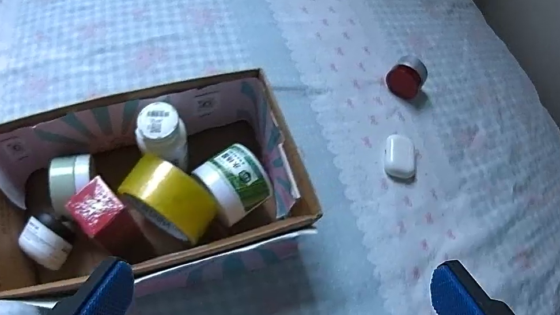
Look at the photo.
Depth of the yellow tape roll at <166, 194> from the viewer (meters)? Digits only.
0.288
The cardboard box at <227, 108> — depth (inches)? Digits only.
15.1
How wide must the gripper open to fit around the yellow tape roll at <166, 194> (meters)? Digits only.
0.085
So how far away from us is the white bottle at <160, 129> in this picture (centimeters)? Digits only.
29.5
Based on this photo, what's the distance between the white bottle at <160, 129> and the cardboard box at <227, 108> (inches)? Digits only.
4.1
